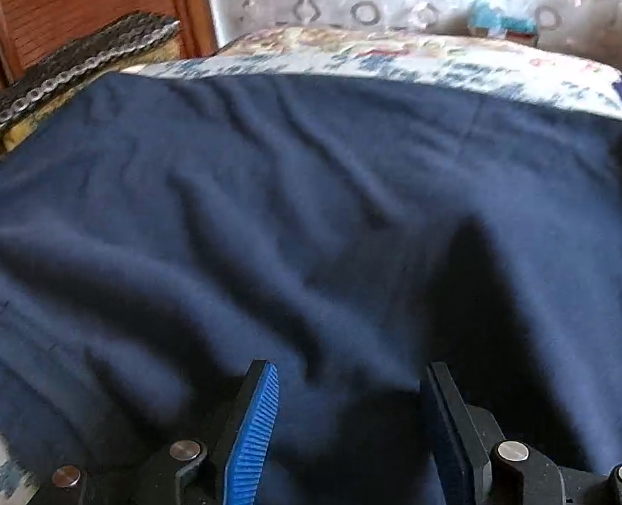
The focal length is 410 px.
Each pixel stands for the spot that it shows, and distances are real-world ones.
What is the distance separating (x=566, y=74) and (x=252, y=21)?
1669 mm

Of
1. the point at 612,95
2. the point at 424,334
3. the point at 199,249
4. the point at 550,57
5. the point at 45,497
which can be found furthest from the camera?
the point at 550,57

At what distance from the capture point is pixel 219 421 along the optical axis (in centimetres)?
8.8

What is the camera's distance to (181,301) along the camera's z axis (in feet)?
0.508

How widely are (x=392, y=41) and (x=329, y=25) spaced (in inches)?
32.16

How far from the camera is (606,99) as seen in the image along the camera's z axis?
2.845 feet

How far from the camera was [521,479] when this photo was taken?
0.062 meters

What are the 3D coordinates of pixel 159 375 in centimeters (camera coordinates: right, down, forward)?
(-5.6, 4.4, 14.0)

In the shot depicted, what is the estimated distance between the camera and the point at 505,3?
5.023 feet

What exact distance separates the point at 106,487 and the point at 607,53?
224.5cm

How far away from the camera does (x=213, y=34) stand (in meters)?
2.145

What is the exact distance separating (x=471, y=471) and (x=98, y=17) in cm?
118.0

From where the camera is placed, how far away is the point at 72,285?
168mm

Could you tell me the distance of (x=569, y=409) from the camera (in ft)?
0.328

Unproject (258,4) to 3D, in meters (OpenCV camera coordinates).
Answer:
(-0.310, -1.334, 1.948)

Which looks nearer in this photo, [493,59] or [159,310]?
[159,310]

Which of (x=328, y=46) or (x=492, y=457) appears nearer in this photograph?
(x=492, y=457)
